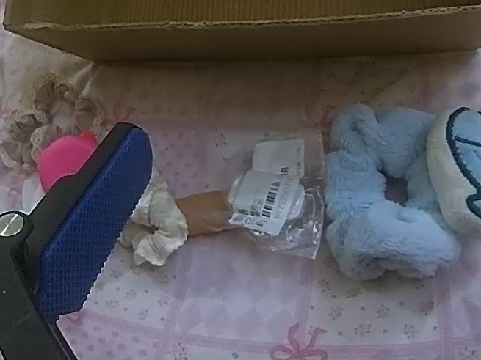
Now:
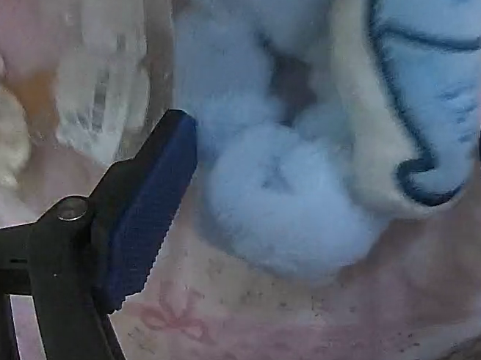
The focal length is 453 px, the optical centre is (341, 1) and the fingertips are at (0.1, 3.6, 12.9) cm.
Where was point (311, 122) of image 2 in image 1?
[411, 204]
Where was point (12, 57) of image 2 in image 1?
[177, 185]
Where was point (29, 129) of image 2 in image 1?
[187, 225]
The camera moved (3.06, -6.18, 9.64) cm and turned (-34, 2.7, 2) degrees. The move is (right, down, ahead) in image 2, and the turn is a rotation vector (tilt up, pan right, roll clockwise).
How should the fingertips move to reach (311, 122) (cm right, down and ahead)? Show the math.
Same point in image 1: (411, 204)
Lens distortion: too large to triangulate
Estimated depth: about 11.0 cm
Right of the camera = (x - centre x) * depth / focal length = (311 - 341) * 11.0 / 453 = -0.7 cm
Down from the camera = (y - centre y) * depth / focal length = (122 - 1) * 11.0 / 453 = 2.9 cm
From the fingertips = (right, down, depth) - fingertips = (-0.7, 2.9, 11.0) - (0.1, 3.6, 12.9) = (-0.8, -0.7, -1.9) cm
Between the fingers? maybe
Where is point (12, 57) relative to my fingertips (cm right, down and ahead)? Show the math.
Same point in image 1: (177, 185)
Lens distortion: too large to triangulate
Estimated depth: about 15.1 cm
Right of the camera: about -13.7 cm
Down from the camera: about 2.3 cm
From the fingertips = (right, down, depth) - fingertips = (-13.7, 2.3, 15.1) - (0.1, 3.6, 12.9) = (-13.8, -1.3, 2.2) cm
Between the fingers? no
